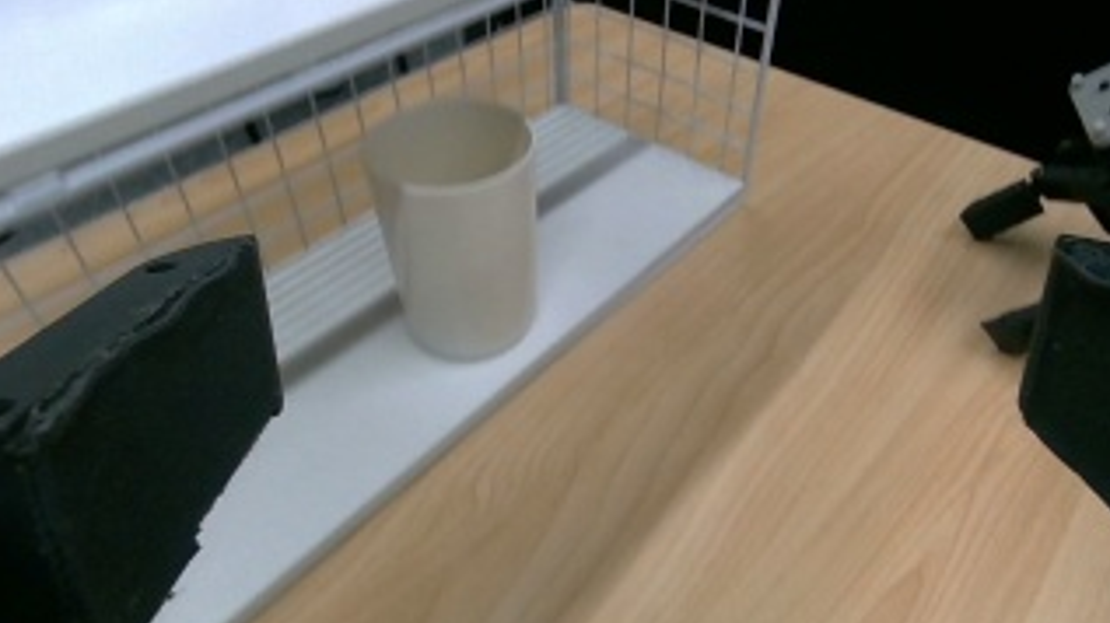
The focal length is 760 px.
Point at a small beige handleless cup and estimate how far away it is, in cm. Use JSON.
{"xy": [456, 225], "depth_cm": 30.2}
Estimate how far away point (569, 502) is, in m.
0.324
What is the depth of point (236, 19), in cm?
20.7
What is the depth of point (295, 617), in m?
0.286
